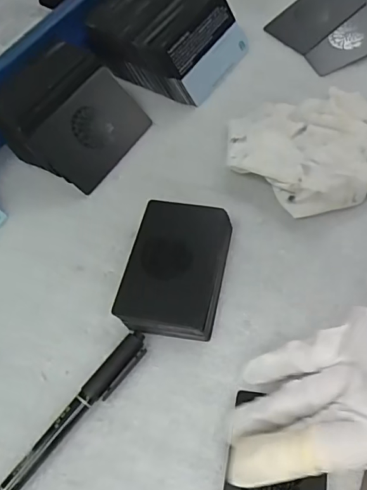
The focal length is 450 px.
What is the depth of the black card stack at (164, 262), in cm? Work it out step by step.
Endpoints: (186, 204), (160, 335)
Real size: about 8.8 cm
Size in the image = sqrt((186 - 160)^2 + (335 - 204)^2) = 134 px
Depth = focal length * real size / size in the image = 450 * 8.8 / 134 = 29.6 cm
